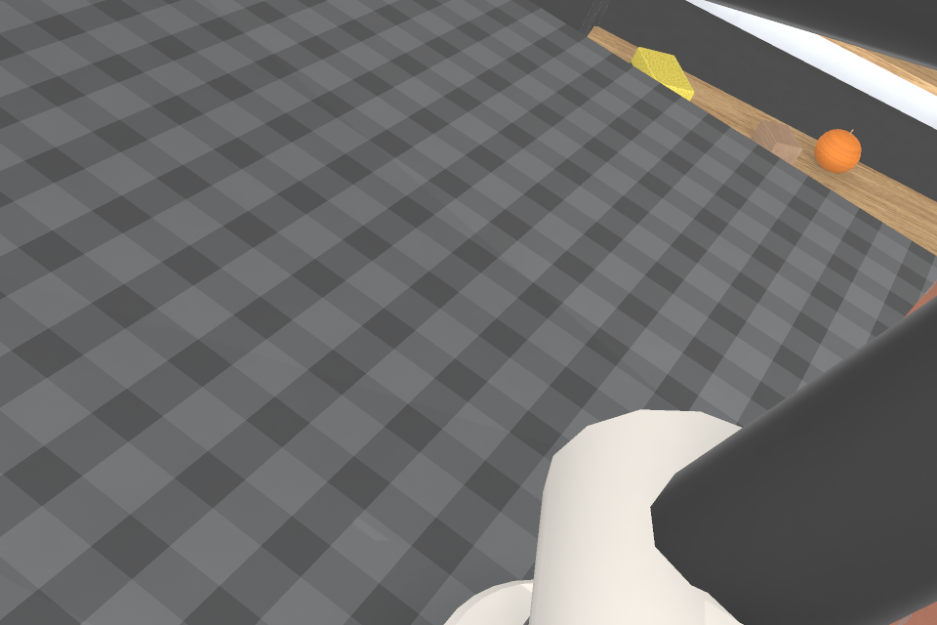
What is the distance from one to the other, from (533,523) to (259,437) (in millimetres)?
143

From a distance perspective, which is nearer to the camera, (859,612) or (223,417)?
(859,612)

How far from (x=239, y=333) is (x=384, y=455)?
101 mm

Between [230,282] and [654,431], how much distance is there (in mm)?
288

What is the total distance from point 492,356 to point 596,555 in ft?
0.901

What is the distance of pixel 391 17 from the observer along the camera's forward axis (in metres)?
0.875

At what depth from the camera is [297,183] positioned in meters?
0.677

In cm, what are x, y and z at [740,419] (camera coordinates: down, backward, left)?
(6.5, -66.5, -16.6)

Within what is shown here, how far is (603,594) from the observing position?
0.344 metres

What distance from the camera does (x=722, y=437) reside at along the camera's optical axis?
0.391 m

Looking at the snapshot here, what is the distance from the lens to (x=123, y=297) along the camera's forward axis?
55.9 cm

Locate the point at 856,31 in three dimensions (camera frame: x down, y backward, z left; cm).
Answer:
(-6.1, -23.8, -8.4)

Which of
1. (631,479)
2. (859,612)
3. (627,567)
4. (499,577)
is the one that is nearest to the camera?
(859,612)

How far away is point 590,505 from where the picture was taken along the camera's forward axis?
1.237 ft

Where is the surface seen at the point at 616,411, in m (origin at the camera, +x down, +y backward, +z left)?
(0.057, -0.630, -0.085)

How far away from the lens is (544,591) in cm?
37.0

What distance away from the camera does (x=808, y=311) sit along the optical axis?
2.562 feet

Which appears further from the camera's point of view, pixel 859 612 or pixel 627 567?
pixel 627 567

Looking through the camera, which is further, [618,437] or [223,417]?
[223,417]

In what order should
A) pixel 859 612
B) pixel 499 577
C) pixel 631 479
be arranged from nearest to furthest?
pixel 859 612
pixel 631 479
pixel 499 577

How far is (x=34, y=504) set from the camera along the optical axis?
458 mm

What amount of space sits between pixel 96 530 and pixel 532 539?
0.675 feet

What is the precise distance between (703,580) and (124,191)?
415 mm
